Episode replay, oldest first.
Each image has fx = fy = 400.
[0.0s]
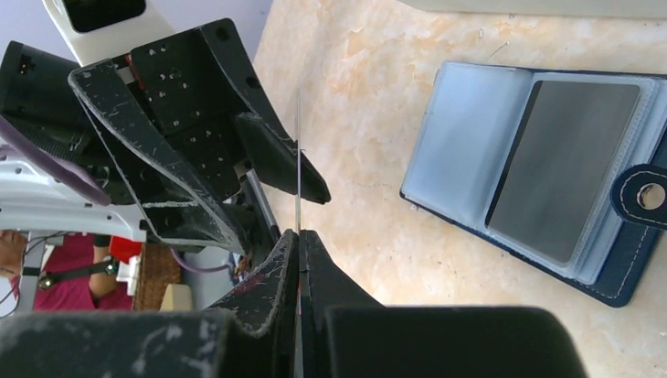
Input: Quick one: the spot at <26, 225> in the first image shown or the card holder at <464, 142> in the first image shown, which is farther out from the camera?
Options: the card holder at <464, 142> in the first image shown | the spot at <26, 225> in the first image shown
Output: the spot at <26, 225> in the first image shown
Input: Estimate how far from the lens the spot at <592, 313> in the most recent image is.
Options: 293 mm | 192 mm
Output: 192 mm
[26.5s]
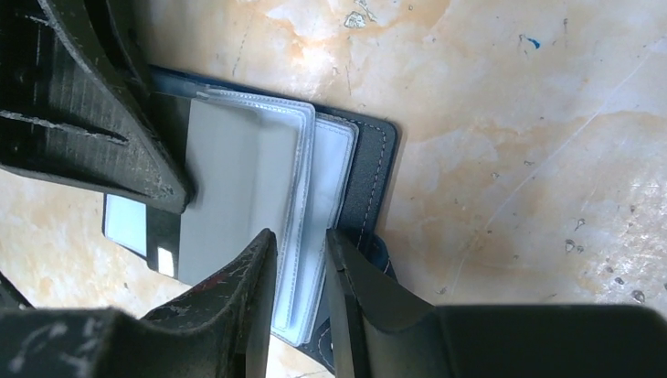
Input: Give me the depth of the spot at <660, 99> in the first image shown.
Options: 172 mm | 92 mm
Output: 172 mm
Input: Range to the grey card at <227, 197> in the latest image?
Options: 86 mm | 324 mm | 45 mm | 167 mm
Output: 167 mm
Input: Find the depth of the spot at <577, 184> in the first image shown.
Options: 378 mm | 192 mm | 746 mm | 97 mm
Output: 192 mm
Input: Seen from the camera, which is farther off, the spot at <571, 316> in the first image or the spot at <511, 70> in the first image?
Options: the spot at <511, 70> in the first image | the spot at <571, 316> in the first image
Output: the spot at <511, 70> in the first image
